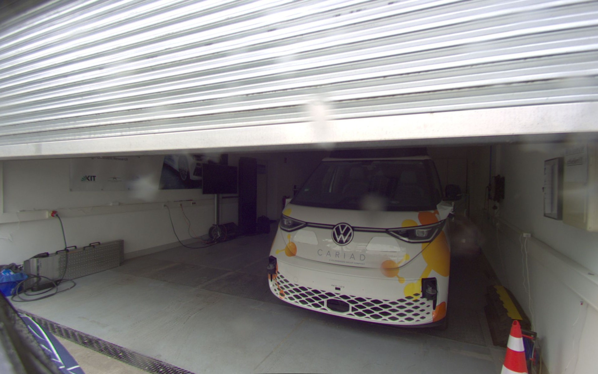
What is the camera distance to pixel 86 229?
16.7 feet

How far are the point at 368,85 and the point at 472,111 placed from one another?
45 centimetres

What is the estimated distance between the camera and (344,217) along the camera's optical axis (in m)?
3.06

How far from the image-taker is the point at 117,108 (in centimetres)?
228

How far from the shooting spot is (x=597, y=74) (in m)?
1.20

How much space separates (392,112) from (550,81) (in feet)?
2.05

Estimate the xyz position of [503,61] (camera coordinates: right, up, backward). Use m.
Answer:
(0.81, 0.47, -1.20)

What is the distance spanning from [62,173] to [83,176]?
0.31 m

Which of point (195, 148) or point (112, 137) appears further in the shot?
point (112, 137)

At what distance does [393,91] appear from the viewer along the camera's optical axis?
4.65 feet

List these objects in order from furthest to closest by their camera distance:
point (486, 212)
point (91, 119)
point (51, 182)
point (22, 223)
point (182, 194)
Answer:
point (182, 194), point (486, 212), point (51, 182), point (22, 223), point (91, 119)

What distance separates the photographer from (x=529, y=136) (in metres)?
1.25

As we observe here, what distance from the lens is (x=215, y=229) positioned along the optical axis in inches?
301

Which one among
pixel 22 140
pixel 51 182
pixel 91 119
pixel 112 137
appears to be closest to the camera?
pixel 112 137

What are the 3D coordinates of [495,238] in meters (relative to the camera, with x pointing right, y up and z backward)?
(3.31, -0.84, -5.10)

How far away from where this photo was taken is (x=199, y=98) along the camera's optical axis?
179 cm

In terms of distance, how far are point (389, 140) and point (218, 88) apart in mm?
980

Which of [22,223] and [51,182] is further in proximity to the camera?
[51,182]

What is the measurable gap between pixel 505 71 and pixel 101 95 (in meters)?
2.54

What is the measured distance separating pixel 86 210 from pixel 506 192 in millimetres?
6269

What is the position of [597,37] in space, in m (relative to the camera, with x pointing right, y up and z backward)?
(1.12, 0.53, -1.15)

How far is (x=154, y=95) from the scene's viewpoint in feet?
6.65

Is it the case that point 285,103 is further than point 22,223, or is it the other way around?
point 22,223
